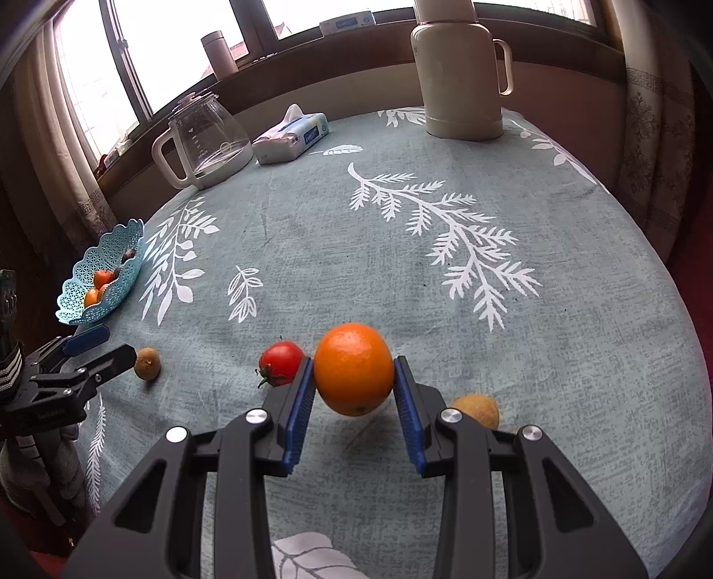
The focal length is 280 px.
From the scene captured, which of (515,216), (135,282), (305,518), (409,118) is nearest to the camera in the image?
(305,518)

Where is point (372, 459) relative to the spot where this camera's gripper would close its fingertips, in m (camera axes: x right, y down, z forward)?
(0.008, 0.042, -0.016)

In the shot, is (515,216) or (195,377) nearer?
(195,377)

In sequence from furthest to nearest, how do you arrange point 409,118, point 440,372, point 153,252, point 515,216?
point 409,118 → point 153,252 → point 515,216 → point 440,372

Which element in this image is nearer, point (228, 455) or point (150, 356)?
point (228, 455)

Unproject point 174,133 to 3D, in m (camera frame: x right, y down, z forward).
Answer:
(-0.355, -0.317, 0.384)

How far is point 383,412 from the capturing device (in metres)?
0.130

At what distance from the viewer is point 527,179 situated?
0.225 m

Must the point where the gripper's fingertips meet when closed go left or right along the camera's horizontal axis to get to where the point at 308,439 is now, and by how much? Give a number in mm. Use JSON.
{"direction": "left", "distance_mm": 25}

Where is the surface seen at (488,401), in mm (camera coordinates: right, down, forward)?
(59, 47, 103)

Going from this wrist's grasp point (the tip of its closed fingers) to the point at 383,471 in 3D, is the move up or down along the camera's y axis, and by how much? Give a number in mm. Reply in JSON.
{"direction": "down", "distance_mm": 46}

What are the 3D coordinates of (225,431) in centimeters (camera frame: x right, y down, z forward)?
(-3.8, 4.0, 6.7)

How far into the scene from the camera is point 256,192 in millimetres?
352

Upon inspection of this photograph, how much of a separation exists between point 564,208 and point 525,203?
0.133ft

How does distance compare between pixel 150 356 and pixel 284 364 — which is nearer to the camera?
pixel 284 364

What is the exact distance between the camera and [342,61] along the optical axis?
1.534ft

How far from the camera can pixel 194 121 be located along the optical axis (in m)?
0.394

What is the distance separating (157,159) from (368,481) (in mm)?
597

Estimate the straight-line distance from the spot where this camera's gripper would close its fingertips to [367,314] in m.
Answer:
0.051

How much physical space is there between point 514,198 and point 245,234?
0.927 ft

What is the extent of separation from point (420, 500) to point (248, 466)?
0.274 feet

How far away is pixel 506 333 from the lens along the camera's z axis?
0.138 metres

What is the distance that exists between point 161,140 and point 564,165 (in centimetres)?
65.4

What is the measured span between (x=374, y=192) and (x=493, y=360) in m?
0.201

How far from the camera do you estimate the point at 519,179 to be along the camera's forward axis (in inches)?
8.98

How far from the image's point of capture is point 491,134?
30.9 centimetres

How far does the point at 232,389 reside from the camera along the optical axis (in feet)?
0.513
